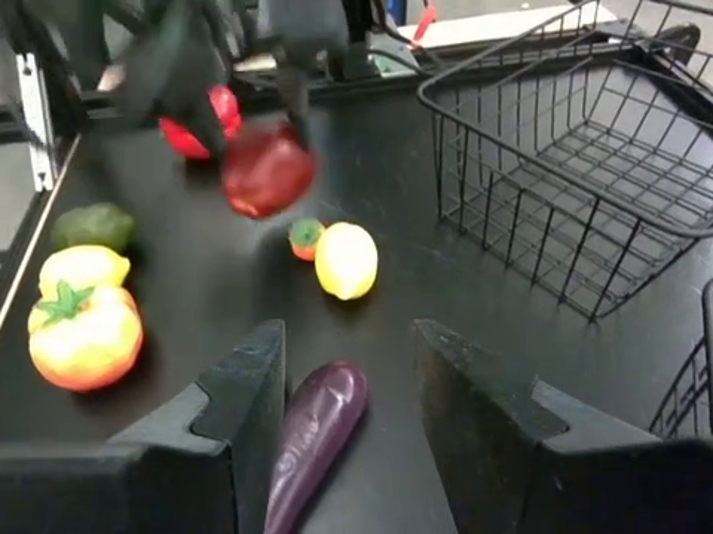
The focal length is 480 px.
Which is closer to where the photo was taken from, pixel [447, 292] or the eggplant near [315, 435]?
The eggplant near [315, 435]
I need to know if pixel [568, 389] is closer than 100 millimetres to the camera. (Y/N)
N
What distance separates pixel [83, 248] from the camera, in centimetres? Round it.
38 centimetres
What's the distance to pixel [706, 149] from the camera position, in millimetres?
518 millimetres
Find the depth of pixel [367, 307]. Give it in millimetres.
396 millimetres
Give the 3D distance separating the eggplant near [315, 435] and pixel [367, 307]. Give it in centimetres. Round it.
13 centimetres
